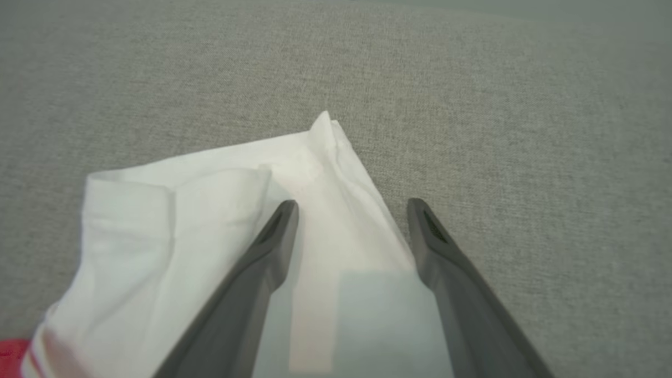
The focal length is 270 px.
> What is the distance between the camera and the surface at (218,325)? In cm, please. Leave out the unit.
6.2
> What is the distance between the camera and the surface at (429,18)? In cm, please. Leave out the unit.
15.8
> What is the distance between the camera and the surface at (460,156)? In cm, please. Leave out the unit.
11.9
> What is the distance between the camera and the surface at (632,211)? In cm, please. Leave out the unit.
11.0
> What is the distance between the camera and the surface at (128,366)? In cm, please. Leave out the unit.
9.0
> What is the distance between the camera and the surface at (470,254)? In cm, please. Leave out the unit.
10.4
